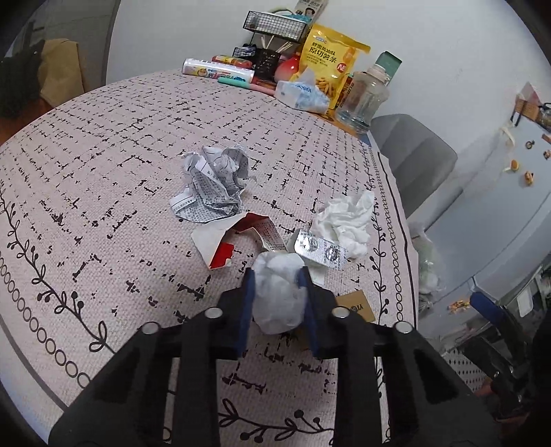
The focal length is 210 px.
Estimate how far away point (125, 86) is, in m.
0.304
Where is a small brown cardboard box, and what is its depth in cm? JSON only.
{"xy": [356, 304], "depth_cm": 12.4}
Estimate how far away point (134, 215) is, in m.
0.142
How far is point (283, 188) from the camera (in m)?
0.231
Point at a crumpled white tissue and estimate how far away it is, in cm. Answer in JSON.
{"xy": [279, 295], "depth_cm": 11.0}
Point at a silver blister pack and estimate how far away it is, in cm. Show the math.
Location: (320, 249)
Edge pixels: (314, 262), (325, 239)
Apparent size = sqrt((325 - 314)**2 + (262 - 239)**2) = 25 px
Real size ~ 1.8 cm
Distance = focal length * real size / apparent size = 210 * 1.8 / 25 = 15.1 cm
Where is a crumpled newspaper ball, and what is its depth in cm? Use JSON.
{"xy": [213, 185], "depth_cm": 14.1}
